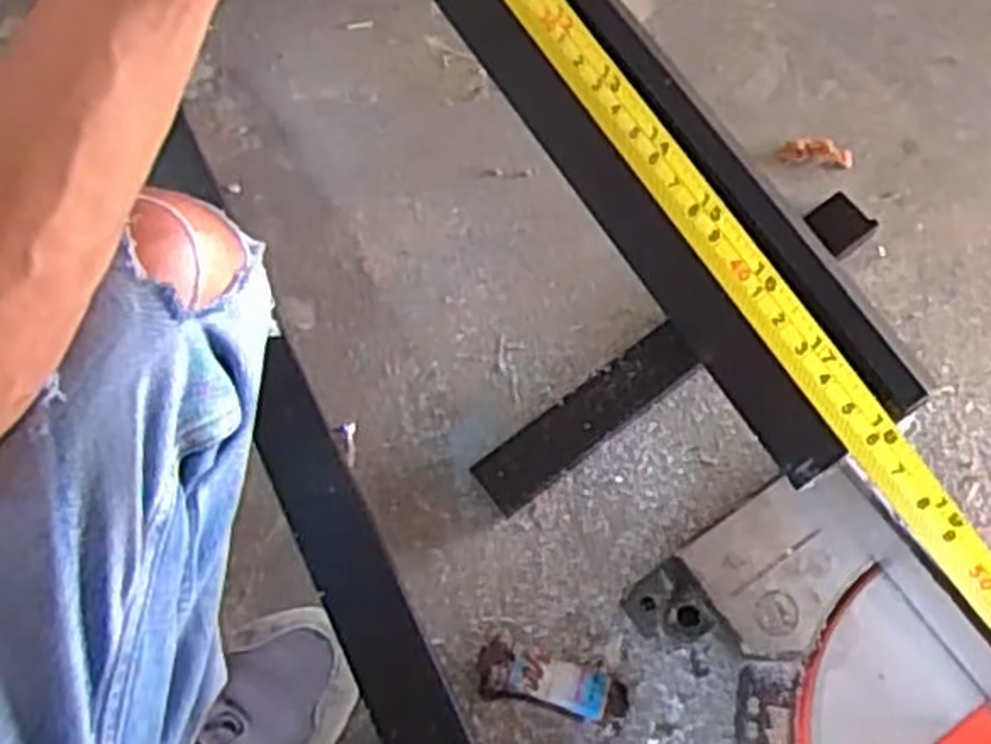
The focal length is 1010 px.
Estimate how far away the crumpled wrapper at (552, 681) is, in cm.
68.9
